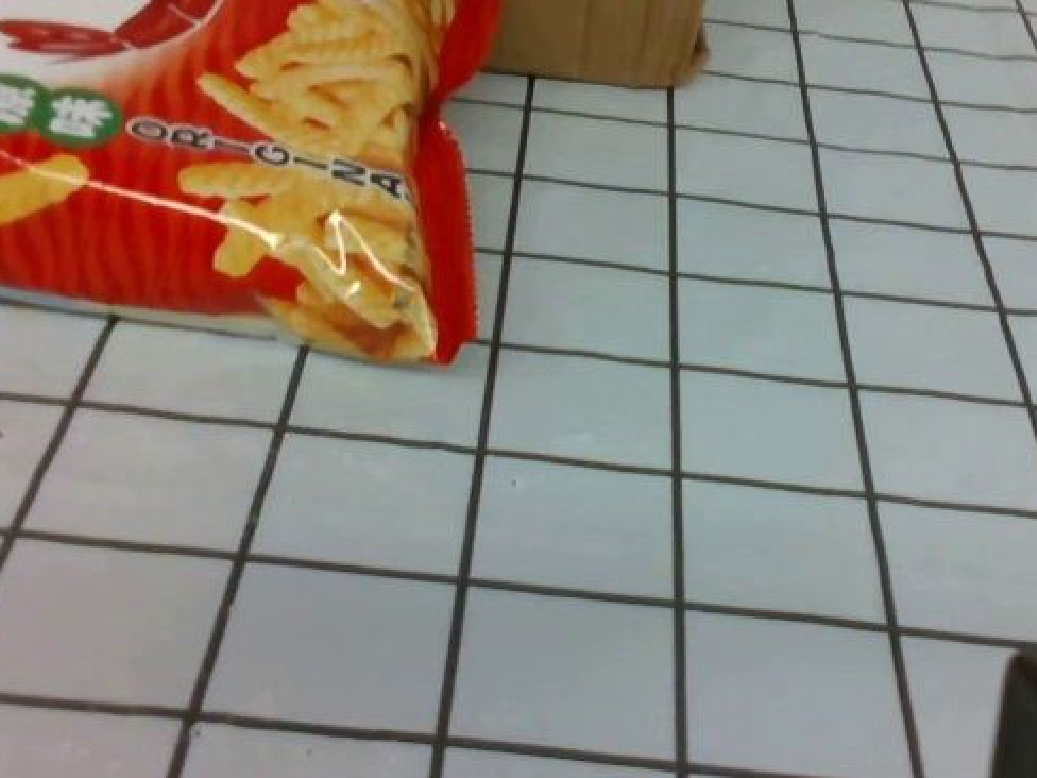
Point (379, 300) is 2.8 cm above the work surface.
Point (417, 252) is 3.4 cm above the work surface.
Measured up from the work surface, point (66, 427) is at 0.0 cm.
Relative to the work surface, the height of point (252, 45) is 5.7 cm.
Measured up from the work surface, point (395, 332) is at 2.0 cm.
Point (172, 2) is 6.3 cm above the work surface.
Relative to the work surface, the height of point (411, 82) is 4.9 cm.
